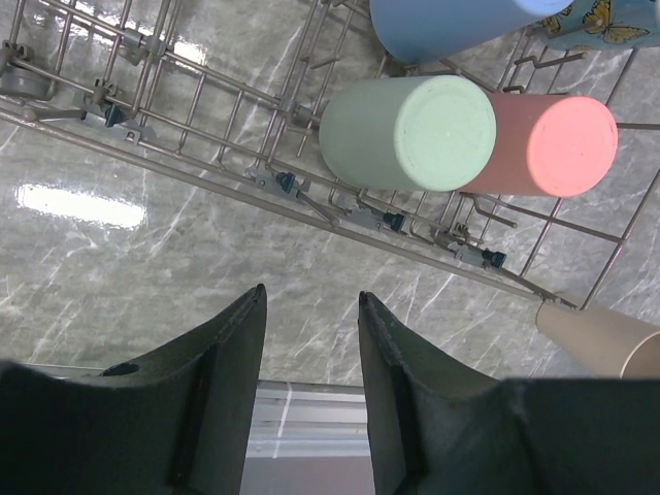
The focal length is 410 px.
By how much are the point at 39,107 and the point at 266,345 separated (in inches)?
11.06

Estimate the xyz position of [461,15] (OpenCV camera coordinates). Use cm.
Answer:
(7.7, -13.7, 23.3)

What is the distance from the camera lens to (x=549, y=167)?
24.5 centimetres

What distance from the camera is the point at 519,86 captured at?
0.397m

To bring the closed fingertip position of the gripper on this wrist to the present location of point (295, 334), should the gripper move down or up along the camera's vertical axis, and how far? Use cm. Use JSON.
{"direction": "down", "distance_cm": 7.1}

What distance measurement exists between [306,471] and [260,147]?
38.4 cm

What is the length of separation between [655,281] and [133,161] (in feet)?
2.334

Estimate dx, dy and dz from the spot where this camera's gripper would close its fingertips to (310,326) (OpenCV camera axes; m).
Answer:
(-0.013, 0.063, 0.279)

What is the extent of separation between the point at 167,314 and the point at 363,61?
29.2 cm

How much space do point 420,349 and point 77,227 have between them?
33.0cm

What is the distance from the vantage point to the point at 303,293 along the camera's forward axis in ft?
1.356

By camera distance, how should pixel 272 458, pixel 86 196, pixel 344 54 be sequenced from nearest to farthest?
pixel 86 196
pixel 344 54
pixel 272 458

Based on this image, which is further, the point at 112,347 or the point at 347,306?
the point at 347,306

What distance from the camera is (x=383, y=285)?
0.441 meters

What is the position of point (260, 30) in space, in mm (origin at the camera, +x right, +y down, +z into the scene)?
(-55, -179, 326)

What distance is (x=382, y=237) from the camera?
1.389ft

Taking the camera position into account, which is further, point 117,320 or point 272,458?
point 272,458

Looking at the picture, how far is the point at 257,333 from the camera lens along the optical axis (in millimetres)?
132

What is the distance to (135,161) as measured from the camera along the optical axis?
0.327 metres

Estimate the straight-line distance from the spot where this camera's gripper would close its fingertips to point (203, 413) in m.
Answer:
0.075

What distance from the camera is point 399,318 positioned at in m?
0.462

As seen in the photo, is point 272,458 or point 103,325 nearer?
point 103,325

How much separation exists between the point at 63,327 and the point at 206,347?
1.092 feet

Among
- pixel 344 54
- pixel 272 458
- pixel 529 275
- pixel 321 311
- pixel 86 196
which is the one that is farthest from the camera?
pixel 529 275

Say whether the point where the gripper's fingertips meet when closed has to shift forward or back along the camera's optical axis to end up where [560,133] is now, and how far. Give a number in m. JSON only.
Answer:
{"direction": "forward", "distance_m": 0.091}

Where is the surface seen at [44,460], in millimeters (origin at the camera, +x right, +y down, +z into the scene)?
(-29, 21, 40)

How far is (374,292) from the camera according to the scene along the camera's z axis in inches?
17.33
